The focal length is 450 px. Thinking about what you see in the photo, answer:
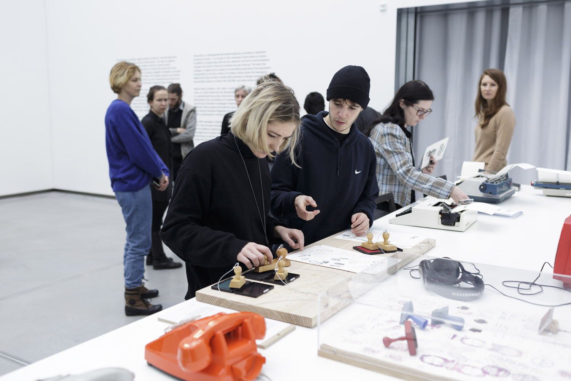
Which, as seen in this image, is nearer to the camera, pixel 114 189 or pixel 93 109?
pixel 114 189

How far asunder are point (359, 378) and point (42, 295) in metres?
3.09

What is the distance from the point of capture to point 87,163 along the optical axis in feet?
23.6

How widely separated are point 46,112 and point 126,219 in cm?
565

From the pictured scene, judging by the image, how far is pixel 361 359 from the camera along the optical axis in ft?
3.18

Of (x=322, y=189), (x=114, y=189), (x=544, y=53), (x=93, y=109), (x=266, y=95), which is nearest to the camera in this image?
(x=266, y=95)

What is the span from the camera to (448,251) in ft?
6.12

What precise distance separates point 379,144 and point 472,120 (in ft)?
7.98

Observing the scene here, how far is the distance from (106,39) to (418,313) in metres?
6.91

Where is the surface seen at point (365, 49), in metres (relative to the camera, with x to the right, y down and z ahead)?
(0.84, -1.47, 4.72)

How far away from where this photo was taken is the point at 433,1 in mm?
4344

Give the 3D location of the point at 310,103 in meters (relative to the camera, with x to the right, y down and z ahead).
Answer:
(0.20, -0.70, 3.65)

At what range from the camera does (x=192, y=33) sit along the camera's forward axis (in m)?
5.93

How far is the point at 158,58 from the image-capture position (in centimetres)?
627

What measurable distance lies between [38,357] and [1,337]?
0.42 metres

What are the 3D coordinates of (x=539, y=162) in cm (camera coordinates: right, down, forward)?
(254, -27, 449)

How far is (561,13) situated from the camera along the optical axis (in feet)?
13.7

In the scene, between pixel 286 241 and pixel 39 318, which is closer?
pixel 286 241

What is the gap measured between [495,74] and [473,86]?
0.78m

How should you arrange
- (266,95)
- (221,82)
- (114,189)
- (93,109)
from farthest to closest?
(93,109) > (221,82) > (114,189) > (266,95)

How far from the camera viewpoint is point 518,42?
435cm

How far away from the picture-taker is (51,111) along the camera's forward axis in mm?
7508

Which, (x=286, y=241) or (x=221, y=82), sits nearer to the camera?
(x=286, y=241)
